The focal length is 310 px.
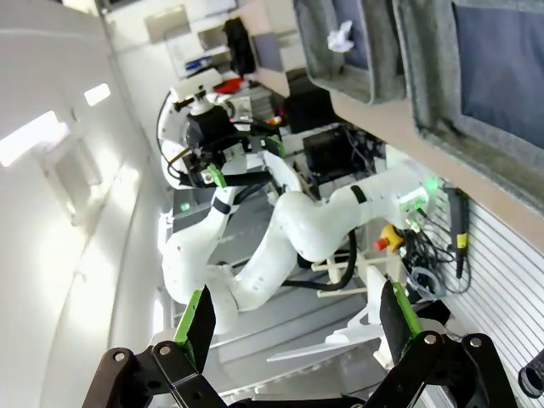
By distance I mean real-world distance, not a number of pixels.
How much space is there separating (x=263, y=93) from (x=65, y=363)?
219.2 centimetres

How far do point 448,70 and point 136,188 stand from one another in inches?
163.62

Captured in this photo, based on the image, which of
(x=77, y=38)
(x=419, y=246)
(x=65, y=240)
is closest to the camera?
(x=419, y=246)

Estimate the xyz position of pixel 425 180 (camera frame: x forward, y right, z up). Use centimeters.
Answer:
(74.9, 40.9, 8.3)

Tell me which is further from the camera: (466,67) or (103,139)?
(103,139)

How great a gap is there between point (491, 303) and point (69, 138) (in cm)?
325.6

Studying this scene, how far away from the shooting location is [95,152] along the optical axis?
3.020 meters

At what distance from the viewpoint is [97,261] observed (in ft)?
7.790

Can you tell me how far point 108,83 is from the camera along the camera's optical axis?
3.988 meters

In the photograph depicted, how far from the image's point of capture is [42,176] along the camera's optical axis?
1.934m

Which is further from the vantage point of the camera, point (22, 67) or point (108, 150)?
point (108, 150)

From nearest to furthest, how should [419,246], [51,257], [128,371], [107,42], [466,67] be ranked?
[128,371]
[466,67]
[419,246]
[51,257]
[107,42]

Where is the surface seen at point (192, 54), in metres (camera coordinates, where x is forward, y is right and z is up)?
(4.582, -1.263, 2.581)

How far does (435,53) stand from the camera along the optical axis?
0.349 m

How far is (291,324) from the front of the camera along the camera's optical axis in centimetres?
367.0

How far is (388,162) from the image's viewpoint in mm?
903

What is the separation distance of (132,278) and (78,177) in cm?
113.5

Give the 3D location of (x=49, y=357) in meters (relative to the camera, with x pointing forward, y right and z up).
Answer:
(1.365, -1.294, -0.855)

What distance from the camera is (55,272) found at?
5.772ft

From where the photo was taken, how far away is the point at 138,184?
4.105 metres

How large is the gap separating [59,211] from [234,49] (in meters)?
1.787

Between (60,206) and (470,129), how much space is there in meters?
2.589

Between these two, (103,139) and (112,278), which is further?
(103,139)
